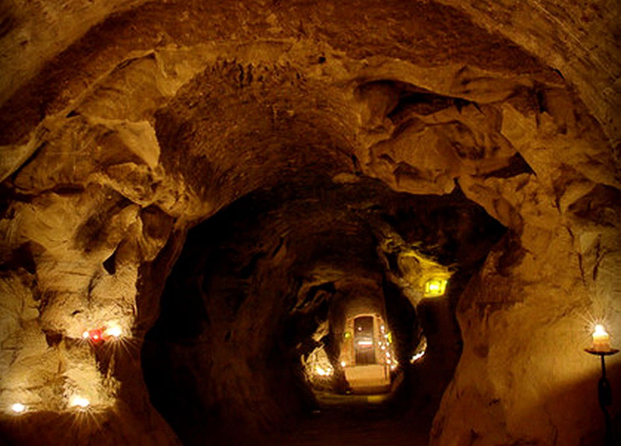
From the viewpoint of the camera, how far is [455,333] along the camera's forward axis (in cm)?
936

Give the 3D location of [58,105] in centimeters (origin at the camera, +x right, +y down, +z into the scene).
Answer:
(-181, -85, 361)

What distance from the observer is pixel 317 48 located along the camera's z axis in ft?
12.5

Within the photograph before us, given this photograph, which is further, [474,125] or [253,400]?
[253,400]

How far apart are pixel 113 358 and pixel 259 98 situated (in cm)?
311

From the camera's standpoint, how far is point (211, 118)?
4816mm

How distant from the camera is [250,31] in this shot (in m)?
3.69

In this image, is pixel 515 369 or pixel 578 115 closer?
pixel 578 115

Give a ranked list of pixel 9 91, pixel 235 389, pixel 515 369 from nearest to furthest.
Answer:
1. pixel 9 91
2. pixel 515 369
3. pixel 235 389

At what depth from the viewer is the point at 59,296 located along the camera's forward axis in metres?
4.89

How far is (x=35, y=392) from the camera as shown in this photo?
4590 millimetres

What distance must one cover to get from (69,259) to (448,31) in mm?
3959

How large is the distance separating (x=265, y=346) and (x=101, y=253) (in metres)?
6.73

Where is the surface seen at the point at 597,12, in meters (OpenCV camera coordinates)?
(1.46, -1.07, 2.55)

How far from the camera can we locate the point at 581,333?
4.13 meters

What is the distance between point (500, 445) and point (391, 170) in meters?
2.89

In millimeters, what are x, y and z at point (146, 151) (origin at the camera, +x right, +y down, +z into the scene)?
(-1477, -639, 4512)

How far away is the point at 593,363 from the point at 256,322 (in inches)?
293

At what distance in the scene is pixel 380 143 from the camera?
200 inches

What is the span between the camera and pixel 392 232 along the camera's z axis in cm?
946

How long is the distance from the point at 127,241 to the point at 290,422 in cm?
664

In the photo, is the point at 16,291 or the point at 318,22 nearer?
the point at 318,22

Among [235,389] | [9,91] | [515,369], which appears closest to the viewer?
[9,91]
